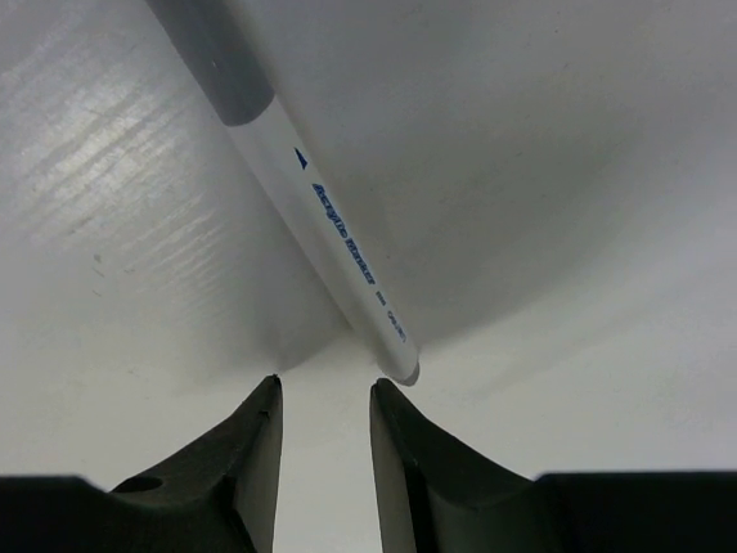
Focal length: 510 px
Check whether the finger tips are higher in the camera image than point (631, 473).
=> yes
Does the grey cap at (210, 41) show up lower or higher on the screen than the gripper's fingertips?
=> higher
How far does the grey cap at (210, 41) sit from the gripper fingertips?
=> ~93 mm
